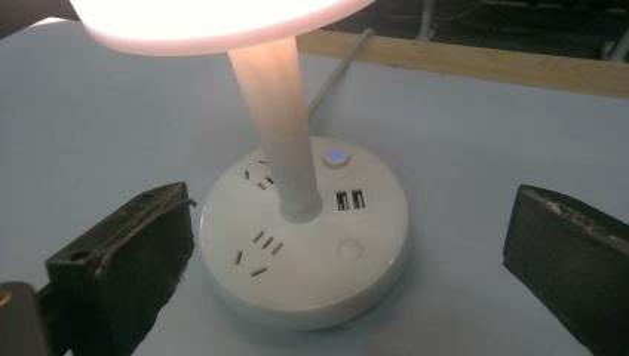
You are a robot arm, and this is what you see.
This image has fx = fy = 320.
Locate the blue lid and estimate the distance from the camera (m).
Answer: Not in view
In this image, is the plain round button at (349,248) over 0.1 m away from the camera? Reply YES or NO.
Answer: YES
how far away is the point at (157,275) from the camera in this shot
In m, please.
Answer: Roughly 0.073 m
